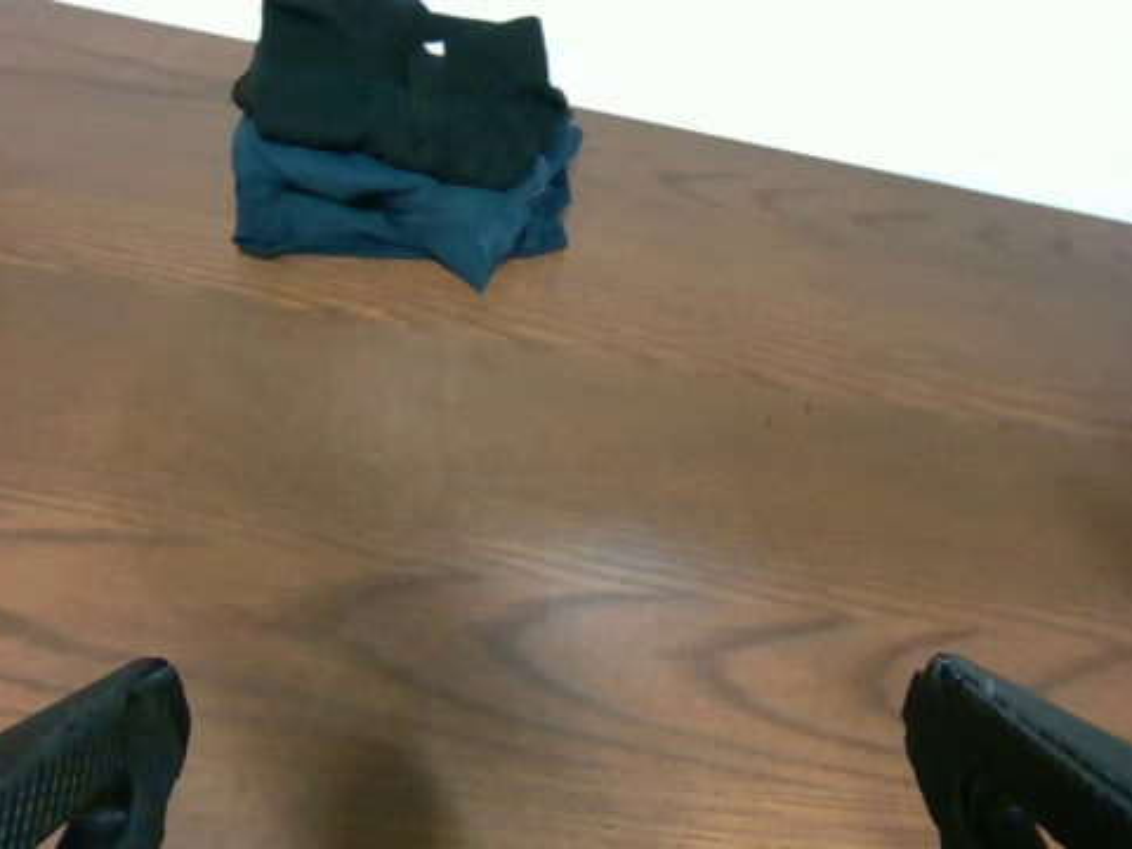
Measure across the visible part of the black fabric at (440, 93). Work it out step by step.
Physical span ≈ 22.0 cm
Opposite edges: (251, 66), (566, 111)
Span in pixels = √((566 − 251)² + (111 − 66)²) = 318 px
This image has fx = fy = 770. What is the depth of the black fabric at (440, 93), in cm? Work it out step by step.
Distance = focal length × physical span / span in pixels = 770 × 22.0 / 318 = 53.3 cm
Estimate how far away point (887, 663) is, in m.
0.433
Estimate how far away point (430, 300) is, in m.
0.542
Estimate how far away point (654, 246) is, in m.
0.635
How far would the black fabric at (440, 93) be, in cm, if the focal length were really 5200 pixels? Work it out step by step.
Distance = focal length × physical span / span in pixels = 5200 × 22.0 / 318 = 359.7 cm
